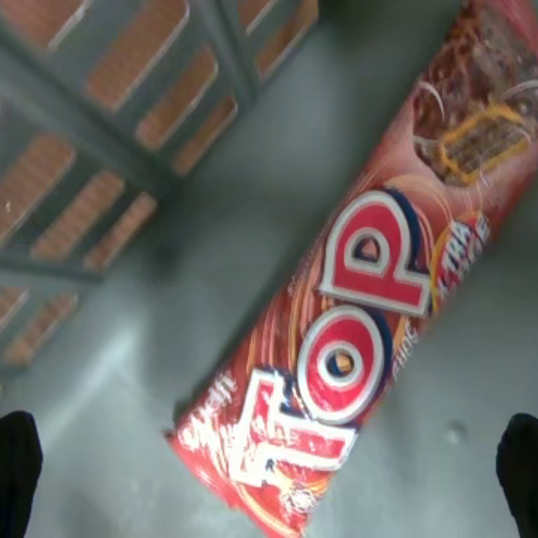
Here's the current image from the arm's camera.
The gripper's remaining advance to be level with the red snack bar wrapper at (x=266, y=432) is 3.4 centimetres.
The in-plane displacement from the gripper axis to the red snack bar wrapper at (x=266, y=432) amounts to 0.1 centimetres to the right and 3.1 centimetres down.
